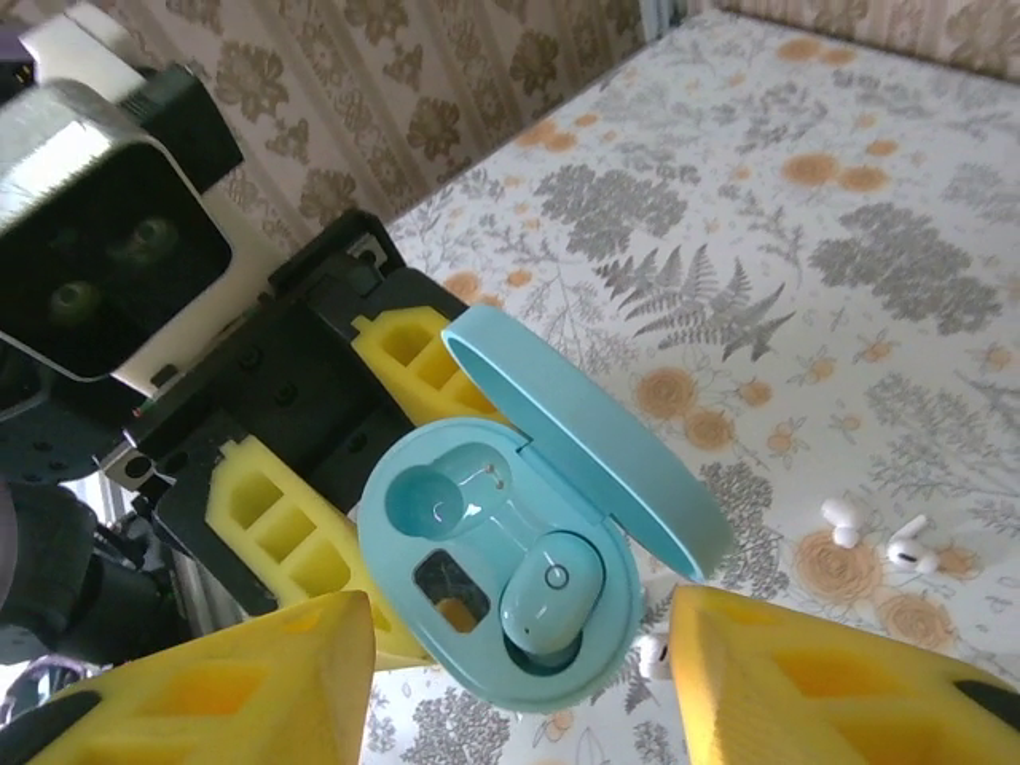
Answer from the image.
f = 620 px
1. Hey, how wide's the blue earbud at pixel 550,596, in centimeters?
1.5 centimeters
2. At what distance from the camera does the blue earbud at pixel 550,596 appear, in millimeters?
107 millimeters
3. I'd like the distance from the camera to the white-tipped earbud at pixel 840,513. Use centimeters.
33.2 centimeters
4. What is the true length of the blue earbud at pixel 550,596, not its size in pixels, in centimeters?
2.1 centimeters
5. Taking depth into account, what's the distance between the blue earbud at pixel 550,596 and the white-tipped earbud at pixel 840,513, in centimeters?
28.4 centimeters
